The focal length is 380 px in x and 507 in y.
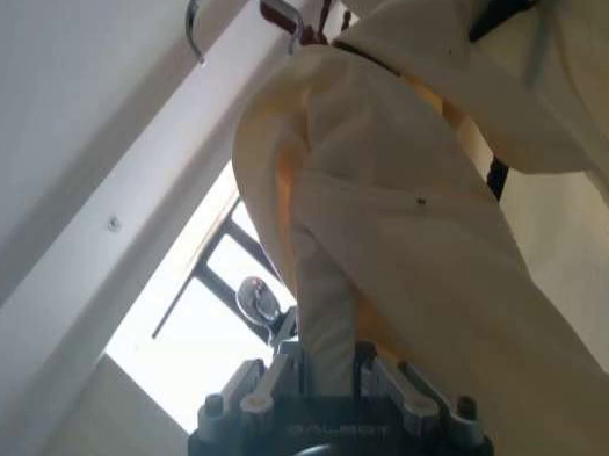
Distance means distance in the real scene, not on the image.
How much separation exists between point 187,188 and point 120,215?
83.2 centimetres

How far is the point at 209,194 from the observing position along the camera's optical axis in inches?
144.99

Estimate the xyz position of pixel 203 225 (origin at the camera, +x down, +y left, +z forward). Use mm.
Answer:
(-19, 1070, 3991)

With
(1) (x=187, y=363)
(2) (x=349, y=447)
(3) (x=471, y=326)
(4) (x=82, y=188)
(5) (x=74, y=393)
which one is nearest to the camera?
(2) (x=349, y=447)

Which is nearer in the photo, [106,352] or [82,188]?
[82,188]

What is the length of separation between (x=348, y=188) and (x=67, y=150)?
251.2 centimetres

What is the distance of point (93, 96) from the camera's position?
2.225 metres

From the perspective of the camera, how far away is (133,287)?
10.598ft

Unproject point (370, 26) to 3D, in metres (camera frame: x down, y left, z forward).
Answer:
(-0.089, -0.039, 0.221)

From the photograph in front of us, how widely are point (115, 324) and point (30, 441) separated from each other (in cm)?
84.6

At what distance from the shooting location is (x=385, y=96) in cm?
19.5

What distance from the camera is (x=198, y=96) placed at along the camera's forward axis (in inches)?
122.20

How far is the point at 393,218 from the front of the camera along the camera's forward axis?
0.182m

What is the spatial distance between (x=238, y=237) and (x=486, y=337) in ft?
15.955

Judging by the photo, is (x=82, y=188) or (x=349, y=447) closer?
(x=349, y=447)

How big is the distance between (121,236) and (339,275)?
3.149m

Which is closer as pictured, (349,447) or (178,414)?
(349,447)

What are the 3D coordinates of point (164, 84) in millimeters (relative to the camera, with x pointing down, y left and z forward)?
(-780, 1017, 2723)

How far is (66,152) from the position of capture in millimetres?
2223

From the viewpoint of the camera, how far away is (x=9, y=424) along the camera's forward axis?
2.730 meters

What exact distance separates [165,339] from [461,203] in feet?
14.946

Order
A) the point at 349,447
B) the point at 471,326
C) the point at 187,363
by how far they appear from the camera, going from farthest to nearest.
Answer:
the point at 187,363 > the point at 471,326 > the point at 349,447

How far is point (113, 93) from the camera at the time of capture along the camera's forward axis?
7.751 ft
